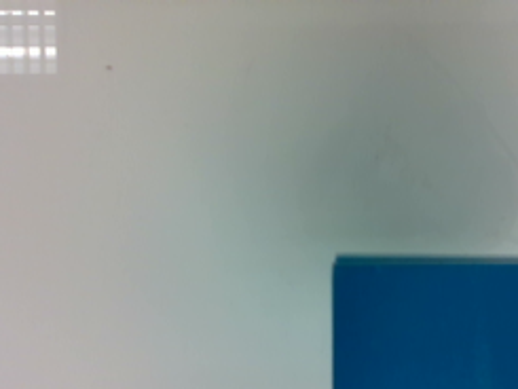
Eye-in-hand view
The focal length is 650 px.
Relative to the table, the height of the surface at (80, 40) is 0.0 cm.
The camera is 21.8 cm above the table.
